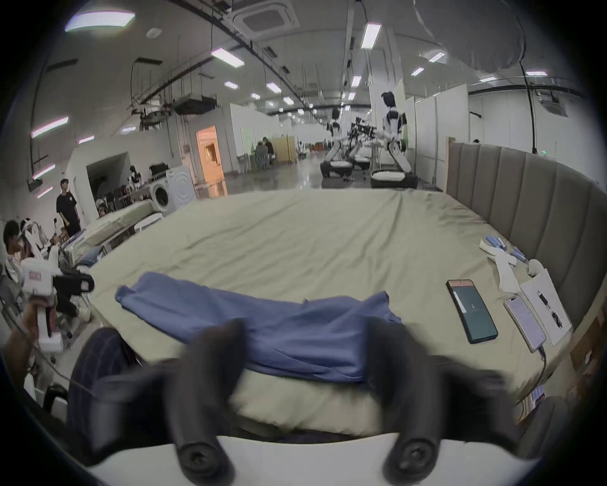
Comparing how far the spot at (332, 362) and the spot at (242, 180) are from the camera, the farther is the spot at (242, 180).
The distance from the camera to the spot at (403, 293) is 0.320 m.
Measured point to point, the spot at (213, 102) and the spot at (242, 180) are 4.193 m apart.
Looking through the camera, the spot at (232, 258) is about 0.498 m away.
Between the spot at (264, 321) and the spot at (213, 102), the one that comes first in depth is the spot at (264, 321).
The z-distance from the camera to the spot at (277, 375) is 0.216 m.
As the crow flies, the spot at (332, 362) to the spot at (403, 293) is 0.208 m.
